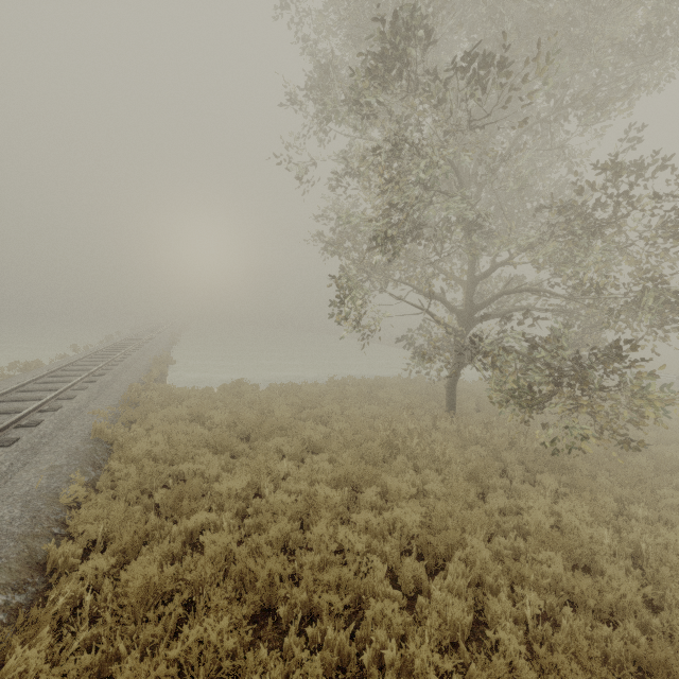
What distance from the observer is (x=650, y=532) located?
6.34m

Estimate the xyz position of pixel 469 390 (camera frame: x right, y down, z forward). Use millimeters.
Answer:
(6777, 2683, 17703)

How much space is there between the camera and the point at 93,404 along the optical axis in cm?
1151

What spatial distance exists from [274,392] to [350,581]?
11.4 metres

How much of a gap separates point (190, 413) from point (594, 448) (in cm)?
1299

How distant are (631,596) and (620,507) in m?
3.39

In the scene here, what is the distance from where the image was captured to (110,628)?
4109 mm

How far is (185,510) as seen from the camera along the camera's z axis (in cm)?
612

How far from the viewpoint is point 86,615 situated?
4.12 meters

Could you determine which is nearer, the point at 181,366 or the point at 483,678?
the point at 483,678

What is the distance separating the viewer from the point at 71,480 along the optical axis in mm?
6781

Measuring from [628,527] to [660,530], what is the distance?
0.60 metres

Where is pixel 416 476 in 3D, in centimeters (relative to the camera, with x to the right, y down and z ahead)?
(183, 327, 808)

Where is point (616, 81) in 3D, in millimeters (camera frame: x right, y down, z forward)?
(7444, -6932, 9109)

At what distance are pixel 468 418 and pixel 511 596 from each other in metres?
7.41

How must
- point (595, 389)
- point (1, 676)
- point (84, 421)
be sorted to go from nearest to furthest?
point (1, 676), point (595, 389), point (84, 421)

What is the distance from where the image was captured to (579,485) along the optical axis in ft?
25.3

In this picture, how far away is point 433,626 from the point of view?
408 centimetres

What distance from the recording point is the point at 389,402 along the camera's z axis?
48.9 feet

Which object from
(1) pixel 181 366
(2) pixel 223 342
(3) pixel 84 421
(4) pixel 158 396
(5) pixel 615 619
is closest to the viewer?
(5) pixel 615 619

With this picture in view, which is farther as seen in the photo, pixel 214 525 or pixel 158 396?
pixel 158 396

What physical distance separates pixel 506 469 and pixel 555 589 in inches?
166
